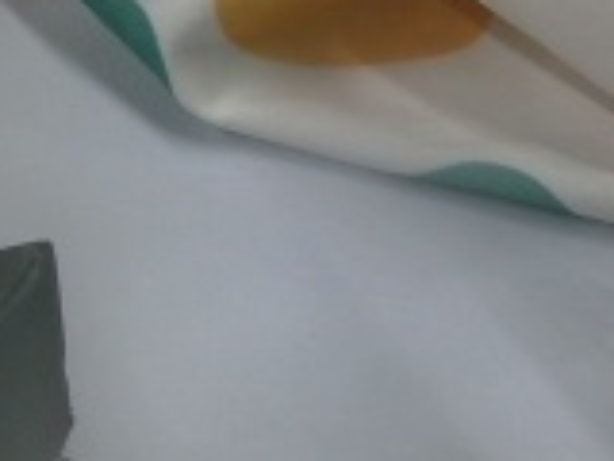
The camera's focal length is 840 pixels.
Taking depth into account, what's the distance between the surface at (358, 17) and the surface at (324, 205)? [cm] Reply in plain English.

Looks like 5.1 cm.

Is the surface at (362, 366) located more distant from the camera compared to the surface at (420, 13)? Return a boolean.

False

closest to cam between the surface at (358, 17) and the surface at (585, 374)? Reply in plain English.

The surface at (585, 374) is closer.

Is the surface at (439, 424) nearer the camera than the surface at (324, 205) is? Return a boolean.

True

How far does the camera sit from the surface at (439, 409)? [cm] Reply in plain English.

It's about 16.7 cm away.

Tell me the distance between the surface at (362, 366) and the surface at (420, 13). [cm] Reply in plain English.

It's about 9.5 cm.

